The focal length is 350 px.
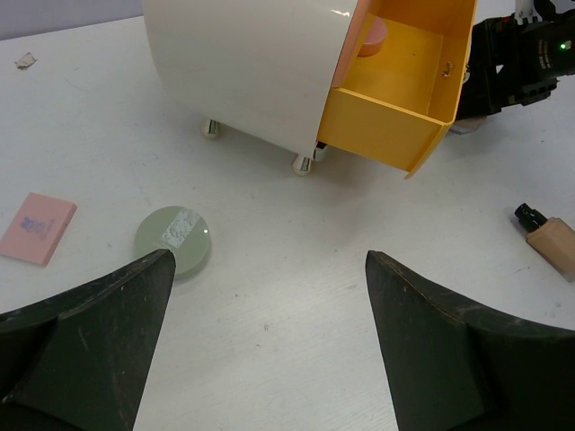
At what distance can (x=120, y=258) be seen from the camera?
0.376 metres

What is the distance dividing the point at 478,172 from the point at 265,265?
0.308 meters

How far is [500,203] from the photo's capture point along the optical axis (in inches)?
17.48

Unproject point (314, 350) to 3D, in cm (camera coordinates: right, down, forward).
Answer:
(3.3, 13.2, 35.4)

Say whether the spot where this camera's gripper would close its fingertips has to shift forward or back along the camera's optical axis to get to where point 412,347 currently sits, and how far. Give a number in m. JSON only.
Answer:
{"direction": "back", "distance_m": 0.053}

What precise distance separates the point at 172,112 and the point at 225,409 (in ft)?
1.166

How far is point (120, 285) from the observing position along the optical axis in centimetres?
10.3

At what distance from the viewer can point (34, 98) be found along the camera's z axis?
452 millimetres

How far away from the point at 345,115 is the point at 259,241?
172 millimetres

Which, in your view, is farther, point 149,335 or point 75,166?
point 75,166

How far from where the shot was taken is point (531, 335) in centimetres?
5.7

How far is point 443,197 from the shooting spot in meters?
0.441

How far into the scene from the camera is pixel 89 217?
0.392m

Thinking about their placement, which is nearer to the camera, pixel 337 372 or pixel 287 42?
pixel 287 42

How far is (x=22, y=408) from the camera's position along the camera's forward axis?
0.068 meters

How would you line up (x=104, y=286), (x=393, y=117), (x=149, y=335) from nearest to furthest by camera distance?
1. (x=104, y=286)
2. (x=149, y=335)
3. (x=393, y=117)

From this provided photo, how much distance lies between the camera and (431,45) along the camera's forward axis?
0.405m

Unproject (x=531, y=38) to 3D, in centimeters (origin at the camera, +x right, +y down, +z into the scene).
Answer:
(25.7, -18.5, 35.8)

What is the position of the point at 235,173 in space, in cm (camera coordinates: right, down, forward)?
(-5.5, -5.5, 43.1)

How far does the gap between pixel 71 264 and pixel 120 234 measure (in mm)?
57

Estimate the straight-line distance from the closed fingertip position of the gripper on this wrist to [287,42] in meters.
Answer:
0.176

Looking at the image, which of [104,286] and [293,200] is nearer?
[104,286]

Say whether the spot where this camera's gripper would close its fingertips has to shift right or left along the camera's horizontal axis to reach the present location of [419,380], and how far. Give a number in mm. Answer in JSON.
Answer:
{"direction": "right", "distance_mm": 42}

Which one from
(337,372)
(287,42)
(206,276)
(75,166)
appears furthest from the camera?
(75,166)

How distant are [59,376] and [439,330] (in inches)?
3.34

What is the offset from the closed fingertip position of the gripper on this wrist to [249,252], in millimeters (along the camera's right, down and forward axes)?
(-29, 21, 242)

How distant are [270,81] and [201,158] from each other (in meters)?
0.188
